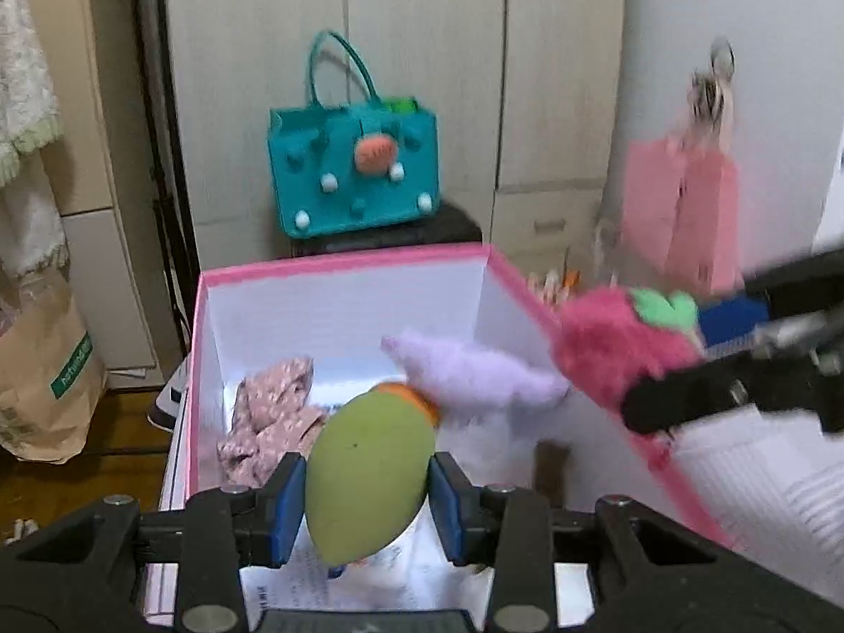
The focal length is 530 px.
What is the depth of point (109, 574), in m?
0.07
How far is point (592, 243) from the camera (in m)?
1.25
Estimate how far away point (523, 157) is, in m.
1.14
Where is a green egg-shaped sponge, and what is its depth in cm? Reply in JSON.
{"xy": [365, 481], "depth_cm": 14.6}
